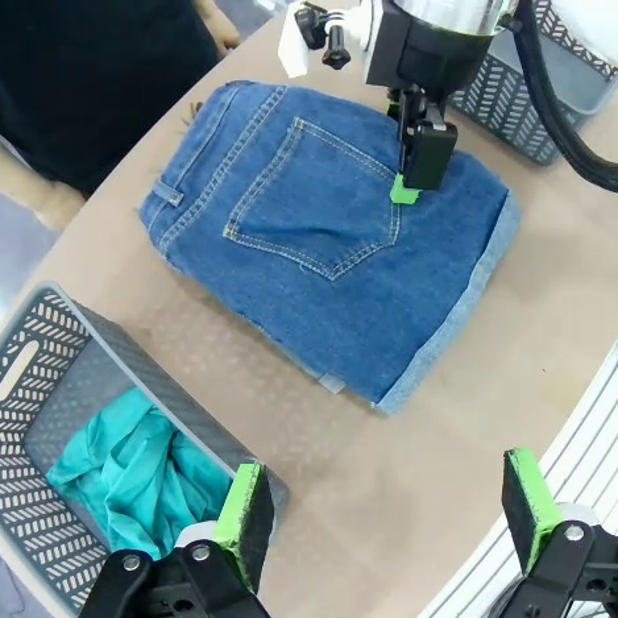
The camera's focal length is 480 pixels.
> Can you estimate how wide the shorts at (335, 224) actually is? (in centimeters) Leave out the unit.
21
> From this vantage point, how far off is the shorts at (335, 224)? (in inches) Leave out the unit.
15
